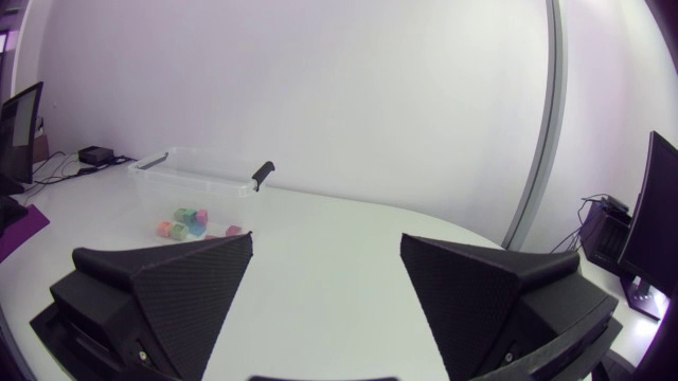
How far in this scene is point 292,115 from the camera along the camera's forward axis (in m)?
0.745

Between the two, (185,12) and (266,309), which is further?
(185,12)

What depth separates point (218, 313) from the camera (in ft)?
0.225

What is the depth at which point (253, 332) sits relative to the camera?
293 millimetres

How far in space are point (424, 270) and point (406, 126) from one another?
2.330 feet

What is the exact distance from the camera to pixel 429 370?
0.246m

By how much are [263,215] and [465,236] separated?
60.8 centimetres

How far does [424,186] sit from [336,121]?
0.376 m

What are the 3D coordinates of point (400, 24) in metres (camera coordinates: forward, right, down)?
(0.616, 0.222, -0.478)

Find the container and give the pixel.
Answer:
(196, 173)

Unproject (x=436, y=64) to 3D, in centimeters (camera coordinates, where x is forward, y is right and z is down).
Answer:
(65.0, 34.1, -36.4)

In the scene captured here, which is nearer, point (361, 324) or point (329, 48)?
point (361, 324)

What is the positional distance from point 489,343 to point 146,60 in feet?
3.782

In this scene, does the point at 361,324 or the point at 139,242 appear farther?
the point at 139,242

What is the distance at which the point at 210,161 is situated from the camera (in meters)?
0.519

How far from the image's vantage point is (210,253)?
67 millimetres

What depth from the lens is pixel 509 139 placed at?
0.704m

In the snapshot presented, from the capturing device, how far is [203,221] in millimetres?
396
